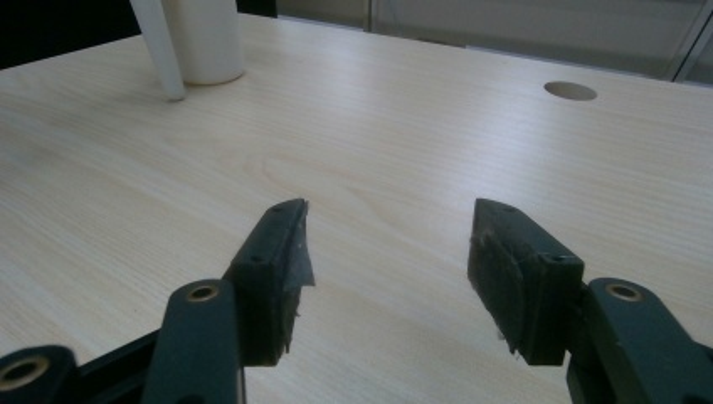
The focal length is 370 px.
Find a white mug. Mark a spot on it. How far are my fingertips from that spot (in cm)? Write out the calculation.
Where the fingertips would meet: pixel (384, 223), depth ≈ 11.2 cm
White mug: pixel (189, 27), depth ≈ 32.7 cm
Ahead = object depth − fingertip depth = 32.7 − 11.2 = 21.5 cm
Right of the fingertips ≈ -15.9 cm
Down from the fingertips ≈ -16.3 cm
Straight-line distance = √(ahead² + right² + down²) = √(21.5² + (-15.9)² + (-16.3)²) = 31.3 cm
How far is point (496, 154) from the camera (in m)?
0.276
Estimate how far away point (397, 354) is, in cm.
15.5
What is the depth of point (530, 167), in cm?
26.2
